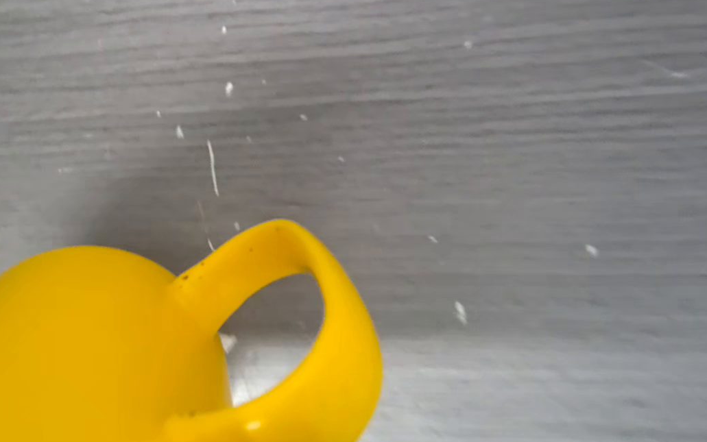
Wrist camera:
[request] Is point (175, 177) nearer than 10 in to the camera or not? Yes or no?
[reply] yes
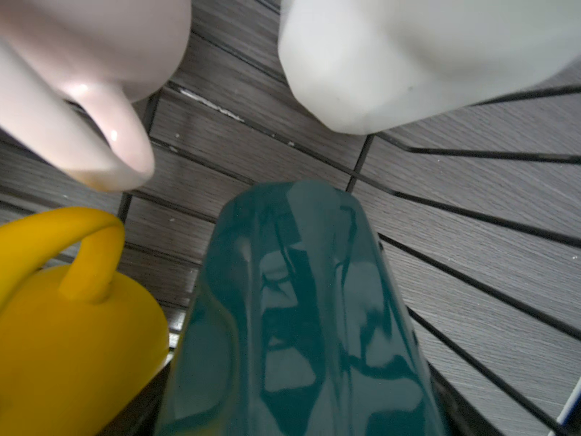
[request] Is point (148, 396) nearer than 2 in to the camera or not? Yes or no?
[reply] no
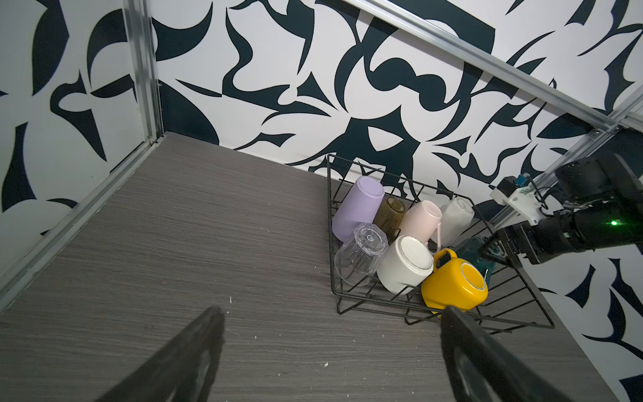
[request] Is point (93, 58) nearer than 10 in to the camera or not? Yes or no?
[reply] no
